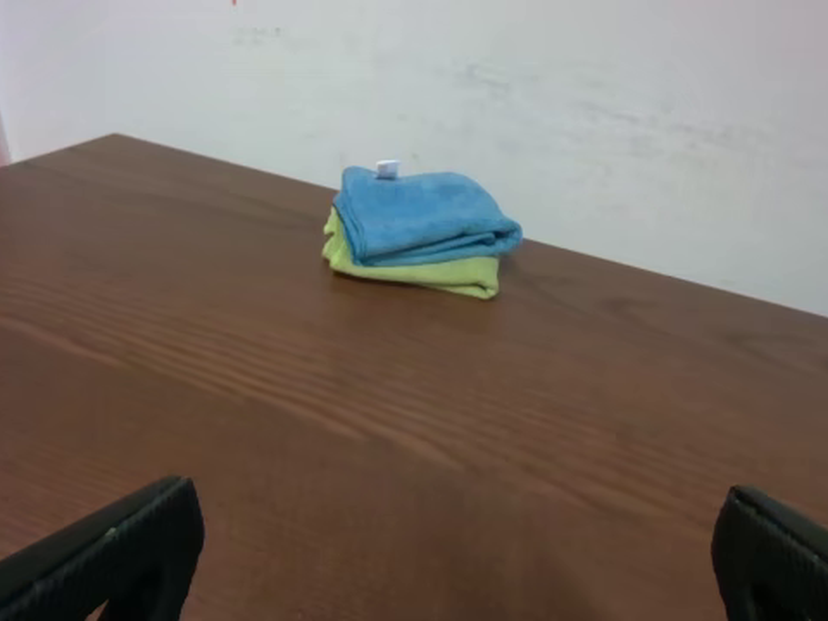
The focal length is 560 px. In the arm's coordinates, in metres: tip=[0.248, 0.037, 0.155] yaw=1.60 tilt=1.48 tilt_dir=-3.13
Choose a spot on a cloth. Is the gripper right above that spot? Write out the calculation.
Cloth: at (421, 218)
Spot straight below the gripper: below the picture
Error right in the picture ≈ -0.010 m
Error up in the picture ≈ 0.394 m
Picture right, in the arm's axes = (cos(yaw), sin(yaw)) = (cos(1.60), sin(1.60)) = (-0.029, 1.000)
Picture up, in the arm's axes = (-sin(yaw), cos(yaw)) = (-1.000, -0.029)
Move = error right × picture right + error up × picture up = -0.010 × (-0.029, 1.000) + 0.394 × (-1.000, -0.029) = (-0.394, -0.021) m
New position = tip + move = (0.248, 0.037) + (-0.394, -0.021) = (-0.146, 0.016) m
Length of the move = √((-0.394)² + (-0.021)²) = 0.395 m
Lined up (within 0.02 m)? 0.395 ≥ 0.02, so no
